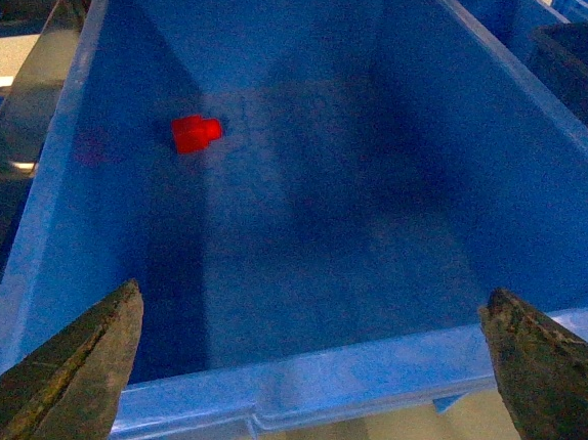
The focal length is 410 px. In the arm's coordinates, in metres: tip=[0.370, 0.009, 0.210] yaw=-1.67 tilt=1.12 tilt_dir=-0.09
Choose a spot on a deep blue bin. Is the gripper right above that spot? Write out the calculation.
Deep blue bin: at (349, 379)
Where the gripper would land: (302, 366)
Error right in the image ≈ 0.019 m
Error up in the image ≈ -0.005 m
Image right, in the arm's axes = (cos(yaw), sin(yaw)) = (cos(-1.67), sin(-1.67)) = (-0.099, -0.995)
Image up, in the arm's axes = (-sin(yaw), cos(yaw)) = (0.995, -0.099)
Move = error right × image right + error up × image up = 0.019 × (-0.099, -0.995) + (-0.005) × (0.995, -0.099) = (-0.007, -0.018) m
Target = tip + move = (0.370, 0.009) + (-0.007, -0.018) = (0.363, -0.009) m
Distance to move = √((-0.007)² + (-0.018)²) = 0.019 m
Lined up (within 0.02 m)? 0.019 < 0.02, so yes
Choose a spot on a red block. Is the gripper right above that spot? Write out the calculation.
Red block: at (195, 134)
Where the gripper would land: (302, 366)
Error right in the image ≈ -0.118 m
Error up in the image ≈ 0.309 m
Image right, in the arm's axes = (cos(yaw), sin(yaw)) = (cos(-1.67), sin(-1.67)) = (-0.099, -0.995)
Image up, in the arm's axes = (-sin(yaw), cos(yaw)) = (0.995, -0.099)
Move = error right × image right + error up × image up = -0.118 × (-0.099, -0.995) + 0.309 × (0.995, -0.099) = (0.319, 0.087) m
Target = tip + move = (0.370, 0.009) + (0.319, 0.087) = (0.689, 0.096) m
Distance to move = √(0.319² + 0.087²) = 0.331 m
Lined up (within 0.02 m)? 0.331 ≥ 0.02, so no
